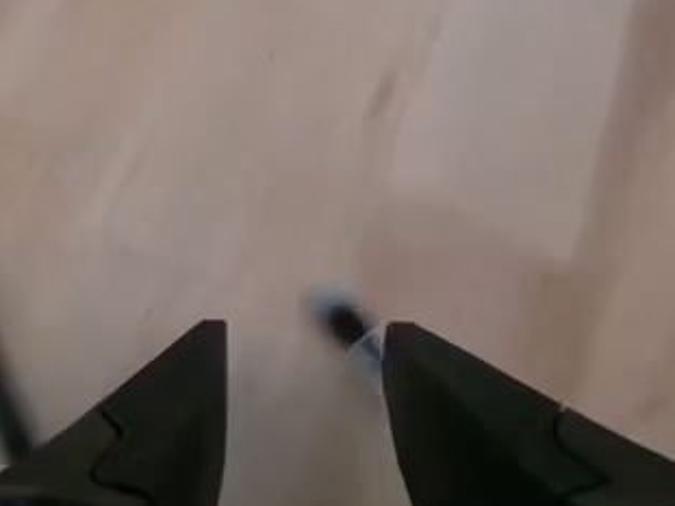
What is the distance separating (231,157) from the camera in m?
0.123

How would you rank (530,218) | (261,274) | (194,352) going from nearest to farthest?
(194,352), (261,274), (530,218)

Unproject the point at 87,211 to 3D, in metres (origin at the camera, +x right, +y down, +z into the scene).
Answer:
(-0.041, -0.007, 0.112)

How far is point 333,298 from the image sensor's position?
12.1 centimetres

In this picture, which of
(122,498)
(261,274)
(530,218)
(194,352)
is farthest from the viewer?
(530,218)

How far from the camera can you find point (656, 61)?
162 mm

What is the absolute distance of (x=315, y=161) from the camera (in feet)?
0.421

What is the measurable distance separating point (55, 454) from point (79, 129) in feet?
0.226

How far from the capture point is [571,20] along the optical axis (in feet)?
0.520

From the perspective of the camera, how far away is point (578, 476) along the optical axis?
0.212 ft

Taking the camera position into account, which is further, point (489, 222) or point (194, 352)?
point (489, 222)

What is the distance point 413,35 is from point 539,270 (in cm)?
5.3

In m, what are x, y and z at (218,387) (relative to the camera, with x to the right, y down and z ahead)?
(-0.016, 0.017, 0.089)

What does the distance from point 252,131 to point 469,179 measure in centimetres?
4.2

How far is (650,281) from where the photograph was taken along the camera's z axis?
143 mm

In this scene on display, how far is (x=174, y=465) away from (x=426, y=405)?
0.035 m

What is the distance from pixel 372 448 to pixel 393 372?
1.8 centimetres

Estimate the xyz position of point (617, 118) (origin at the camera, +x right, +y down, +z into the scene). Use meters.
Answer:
(0.057, -0.028, 0.153)

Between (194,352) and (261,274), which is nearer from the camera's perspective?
(194,352)

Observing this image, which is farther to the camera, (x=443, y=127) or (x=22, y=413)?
(x=443, y=127)

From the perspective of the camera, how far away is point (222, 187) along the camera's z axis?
121 millimetres

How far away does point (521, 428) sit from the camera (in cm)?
7.3
